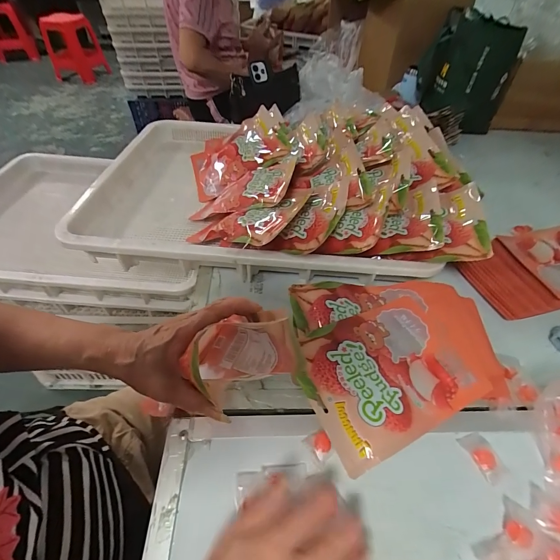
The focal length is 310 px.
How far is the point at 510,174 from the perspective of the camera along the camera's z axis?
33.49 inches

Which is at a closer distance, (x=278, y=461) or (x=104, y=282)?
(x=278, y=461)

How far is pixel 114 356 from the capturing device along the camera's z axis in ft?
0.93

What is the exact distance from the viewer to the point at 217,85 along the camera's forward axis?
1115 millimetres

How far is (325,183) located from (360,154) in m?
0.12

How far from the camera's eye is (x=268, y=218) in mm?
487

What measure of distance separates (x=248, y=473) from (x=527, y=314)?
0.47m

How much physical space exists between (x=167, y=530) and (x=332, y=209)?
0.44 meters

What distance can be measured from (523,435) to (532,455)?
0.02 m

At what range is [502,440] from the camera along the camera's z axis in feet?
1.22

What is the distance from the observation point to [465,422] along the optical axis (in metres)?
0.38

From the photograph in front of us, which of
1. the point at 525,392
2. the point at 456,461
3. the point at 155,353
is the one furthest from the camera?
the point at 525,392

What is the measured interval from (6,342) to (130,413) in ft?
0.81

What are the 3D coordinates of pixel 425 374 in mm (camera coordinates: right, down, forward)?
(185, 119, 398)

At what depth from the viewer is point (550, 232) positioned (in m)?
0.59

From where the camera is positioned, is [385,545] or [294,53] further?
[294,53]

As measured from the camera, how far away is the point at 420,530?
0.31 m

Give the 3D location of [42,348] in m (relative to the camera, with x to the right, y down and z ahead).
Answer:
(-0.222, 0.064, 0.293)

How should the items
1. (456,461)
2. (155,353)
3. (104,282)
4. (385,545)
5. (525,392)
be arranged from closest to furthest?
(155,353) < (385,545) < (456,461) < (525,392) < (104,282)

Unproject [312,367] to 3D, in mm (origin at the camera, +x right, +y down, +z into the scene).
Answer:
(39, 105, 376)

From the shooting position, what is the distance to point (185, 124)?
0.82 m

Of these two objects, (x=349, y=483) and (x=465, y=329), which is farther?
(x=465, y=329)

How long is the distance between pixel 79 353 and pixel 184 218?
36.6 cm
